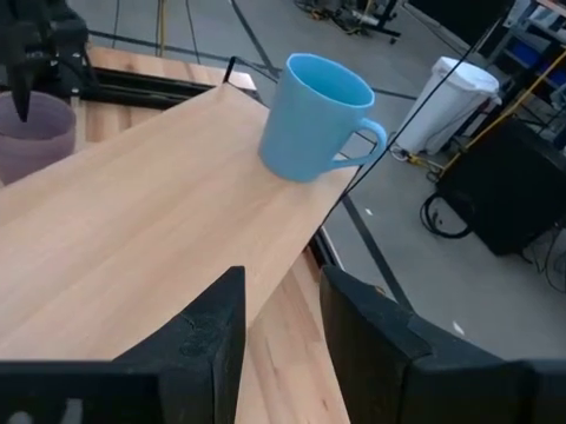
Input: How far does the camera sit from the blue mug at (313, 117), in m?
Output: The blue mug at (313, 117) sits about 0.332 metres away.
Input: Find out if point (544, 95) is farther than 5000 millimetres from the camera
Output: no
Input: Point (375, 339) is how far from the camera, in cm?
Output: Depth: 7.2 centimetres.
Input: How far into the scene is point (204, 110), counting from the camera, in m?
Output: That's 0.414 metres.
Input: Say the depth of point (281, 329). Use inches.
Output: About 17.0 inches from the camera.
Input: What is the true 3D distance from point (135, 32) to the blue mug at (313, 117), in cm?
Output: They're about 270.6 centimetres apart.
